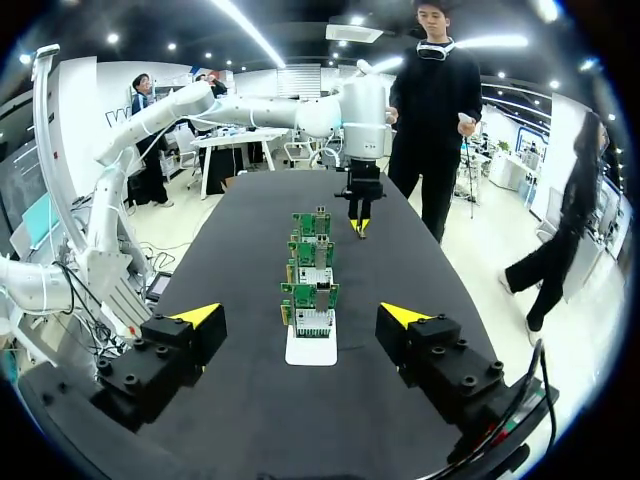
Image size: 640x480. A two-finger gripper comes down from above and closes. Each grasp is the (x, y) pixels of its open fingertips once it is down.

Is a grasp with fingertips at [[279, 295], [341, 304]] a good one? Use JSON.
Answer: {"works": true}

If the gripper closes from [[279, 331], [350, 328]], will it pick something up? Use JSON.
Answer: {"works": false, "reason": "misses"}

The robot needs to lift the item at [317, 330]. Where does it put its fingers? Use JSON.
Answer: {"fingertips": [[275, 296], [345, 303]]}

